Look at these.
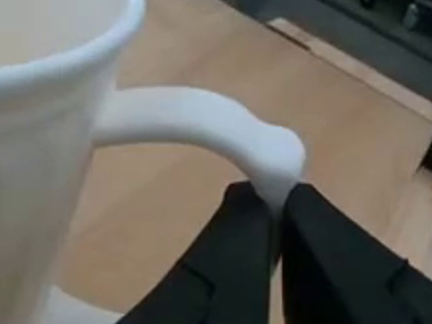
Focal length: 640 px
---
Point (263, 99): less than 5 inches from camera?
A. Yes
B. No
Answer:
B
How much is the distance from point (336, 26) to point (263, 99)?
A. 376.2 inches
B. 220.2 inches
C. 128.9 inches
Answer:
C
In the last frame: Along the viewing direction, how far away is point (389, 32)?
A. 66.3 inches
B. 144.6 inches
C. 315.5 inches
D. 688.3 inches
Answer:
B
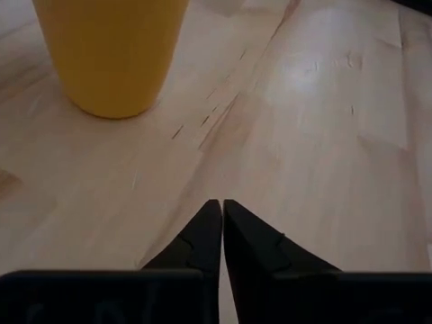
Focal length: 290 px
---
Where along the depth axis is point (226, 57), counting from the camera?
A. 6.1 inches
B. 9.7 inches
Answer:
B
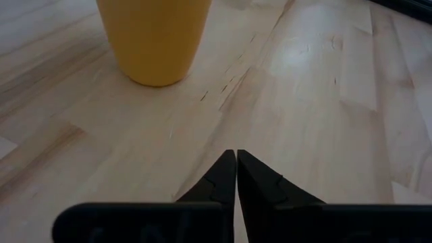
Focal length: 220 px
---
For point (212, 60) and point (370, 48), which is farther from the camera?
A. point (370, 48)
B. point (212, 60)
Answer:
A
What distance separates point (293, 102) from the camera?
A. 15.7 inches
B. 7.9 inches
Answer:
B
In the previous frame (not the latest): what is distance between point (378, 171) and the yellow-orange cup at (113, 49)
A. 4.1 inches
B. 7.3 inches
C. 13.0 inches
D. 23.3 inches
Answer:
B
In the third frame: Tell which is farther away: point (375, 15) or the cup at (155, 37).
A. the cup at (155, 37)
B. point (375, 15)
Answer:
B
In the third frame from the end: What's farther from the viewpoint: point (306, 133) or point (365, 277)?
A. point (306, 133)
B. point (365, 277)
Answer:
A
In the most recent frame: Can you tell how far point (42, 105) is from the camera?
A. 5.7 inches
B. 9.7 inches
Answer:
A
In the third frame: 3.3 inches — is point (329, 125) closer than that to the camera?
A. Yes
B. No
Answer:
B
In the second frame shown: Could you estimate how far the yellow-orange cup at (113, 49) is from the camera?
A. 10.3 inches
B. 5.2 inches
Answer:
B
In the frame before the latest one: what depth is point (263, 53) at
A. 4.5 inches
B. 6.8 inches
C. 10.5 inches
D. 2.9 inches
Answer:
C
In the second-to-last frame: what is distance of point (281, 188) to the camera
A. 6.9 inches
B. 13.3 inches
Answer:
A
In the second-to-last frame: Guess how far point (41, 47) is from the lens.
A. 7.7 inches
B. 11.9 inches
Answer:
A
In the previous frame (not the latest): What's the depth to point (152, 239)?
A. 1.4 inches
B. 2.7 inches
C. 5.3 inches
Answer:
C
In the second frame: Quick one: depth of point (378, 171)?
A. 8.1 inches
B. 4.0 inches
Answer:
A
